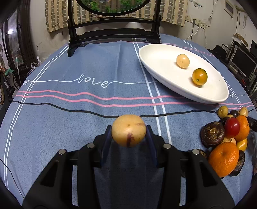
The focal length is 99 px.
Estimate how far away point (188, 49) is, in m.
0.349
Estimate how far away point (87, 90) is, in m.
0.165
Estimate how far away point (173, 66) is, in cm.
23.2
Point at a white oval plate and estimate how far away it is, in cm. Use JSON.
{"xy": [162, 75], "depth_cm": 14.6}
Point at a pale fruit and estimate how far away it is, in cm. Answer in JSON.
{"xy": [182, 61], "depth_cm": 21.4}
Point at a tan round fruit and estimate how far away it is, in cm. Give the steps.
Location: (129, 130)
Endpoints: (111, 130), (146, 130)
Size in the image = 146 - 111 = 35 px
True size ≈ 3.7 cm
Distance = focal length * true size / size in the image = 99 * 3.7 / 35 = 10.5 cm
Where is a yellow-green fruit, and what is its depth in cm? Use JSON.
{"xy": [199, 76], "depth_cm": 16.3}
